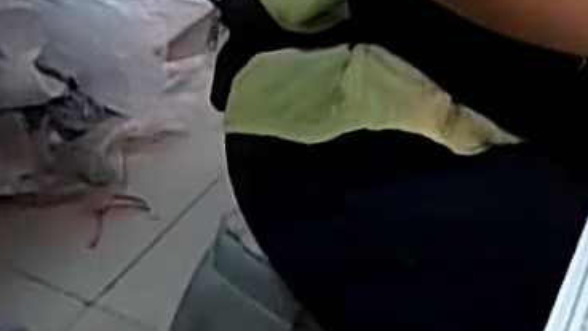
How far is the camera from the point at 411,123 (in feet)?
2.632

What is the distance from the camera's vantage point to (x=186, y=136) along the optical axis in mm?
2042

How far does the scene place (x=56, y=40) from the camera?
6.372ft

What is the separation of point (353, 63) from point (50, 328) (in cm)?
93.6

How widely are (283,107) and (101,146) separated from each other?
3.812ft

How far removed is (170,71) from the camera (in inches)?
90.88

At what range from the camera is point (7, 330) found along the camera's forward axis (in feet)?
4.687

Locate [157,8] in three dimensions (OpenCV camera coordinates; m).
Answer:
(-0.264, -0.302, 2.156)

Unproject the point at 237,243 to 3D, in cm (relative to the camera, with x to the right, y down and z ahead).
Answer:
(-5.4, 7.4, 105.5)

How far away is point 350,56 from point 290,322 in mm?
270

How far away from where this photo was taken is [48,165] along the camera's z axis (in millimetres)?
1974

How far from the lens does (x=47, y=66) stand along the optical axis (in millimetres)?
1908

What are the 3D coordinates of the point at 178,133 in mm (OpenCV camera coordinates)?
(-214, -59, 2058)

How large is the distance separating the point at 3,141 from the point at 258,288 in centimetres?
93.8

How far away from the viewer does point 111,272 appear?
1818 mm

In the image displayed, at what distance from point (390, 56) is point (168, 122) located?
126.6cm

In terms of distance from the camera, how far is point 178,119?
2060 millimetres
